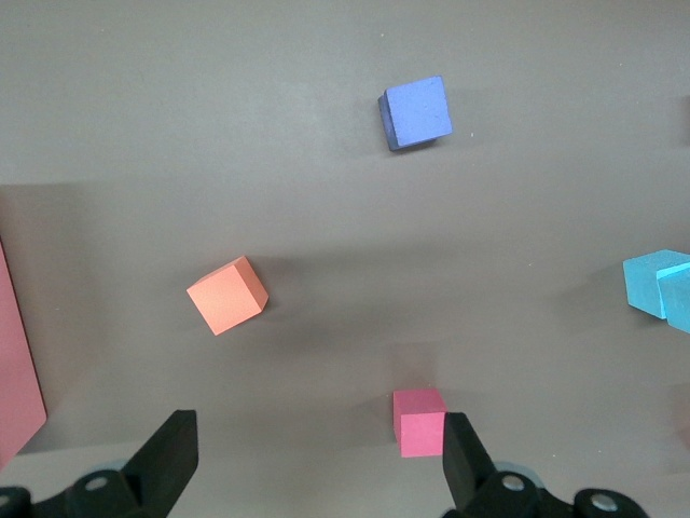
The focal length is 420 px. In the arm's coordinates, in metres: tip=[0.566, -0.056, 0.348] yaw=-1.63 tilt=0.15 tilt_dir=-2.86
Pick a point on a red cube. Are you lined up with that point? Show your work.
Red cube: at (418, 420)
Going straight down, the gripper lands at: (324, 248)
Gap right in the picture ≈ 0.107 m
Gap up in the picture ≈ -0.202 m
Picture right, in the arm's axes = (cos(yaw), sin(yaw)) = (cos(-1.63), sin(-1.63)) = (-0.059, -0.998)
Picture up, in the arm's axes = (-sin(yaw), cos(yaw)) = (0.998, -0.059)
Move = gap right × picture right + gap up × picture up = 0.107 × (-0.059, -0.998) + (-0.202) × (0.998, -0.059) = (-0.208, -0.095) m
Target = tip + move = (0.566, -0.056) + (-0.208, -0.095) = (0.358, -0.151) m
Length of the move = √((-0.208)² + (-0.095)²) = 0.229 m
Lined up (within 0.02 m)? 0.229 ≥ 0.02, so no
